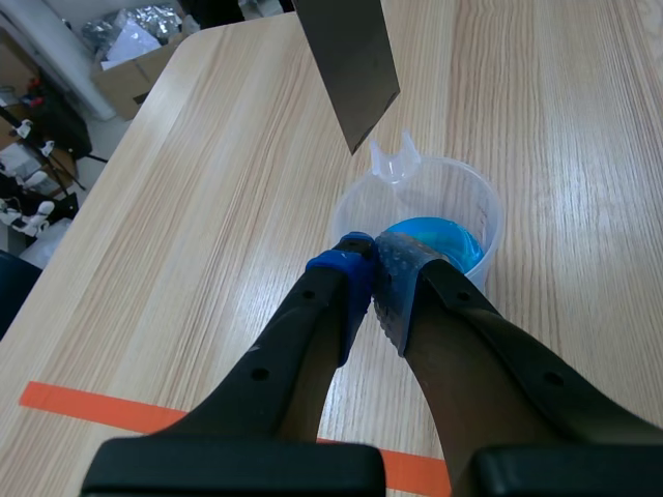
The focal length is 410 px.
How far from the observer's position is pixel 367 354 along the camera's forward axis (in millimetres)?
279

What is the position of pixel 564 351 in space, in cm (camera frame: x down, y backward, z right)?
(5.8, -24.6, 13.9)

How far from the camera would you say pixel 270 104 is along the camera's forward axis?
18.30 inches

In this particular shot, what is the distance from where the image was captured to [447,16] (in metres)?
0.46

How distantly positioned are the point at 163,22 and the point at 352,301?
90.51 inches

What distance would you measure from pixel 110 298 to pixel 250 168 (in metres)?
0.18

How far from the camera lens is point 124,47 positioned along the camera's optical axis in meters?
1.89

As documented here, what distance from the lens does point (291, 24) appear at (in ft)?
1.80

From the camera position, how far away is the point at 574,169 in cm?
31.1

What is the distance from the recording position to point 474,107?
14.72 inches

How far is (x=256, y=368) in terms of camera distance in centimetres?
7.1

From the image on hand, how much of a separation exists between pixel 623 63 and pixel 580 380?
1.325 ft

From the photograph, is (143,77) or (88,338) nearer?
(88,338)

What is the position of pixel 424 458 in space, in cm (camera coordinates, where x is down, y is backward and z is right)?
(11.8, -23.6, 5.2)

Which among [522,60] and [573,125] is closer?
[573,125]

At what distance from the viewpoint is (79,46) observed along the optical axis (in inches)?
75.86

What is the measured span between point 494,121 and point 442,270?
30.5 cm

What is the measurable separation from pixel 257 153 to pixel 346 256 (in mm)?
342

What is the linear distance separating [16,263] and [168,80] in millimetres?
307

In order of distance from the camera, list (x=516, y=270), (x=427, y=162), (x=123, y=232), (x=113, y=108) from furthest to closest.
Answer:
(x=113, y=108), (x=123, y=232), (x=516, y=270), (x=427, y=162)

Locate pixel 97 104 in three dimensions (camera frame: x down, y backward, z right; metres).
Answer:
(-0.758, -2.011, -1.182)

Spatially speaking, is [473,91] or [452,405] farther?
[473,91]

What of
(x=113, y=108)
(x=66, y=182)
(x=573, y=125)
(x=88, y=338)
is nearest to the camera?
(x=573, y=125)
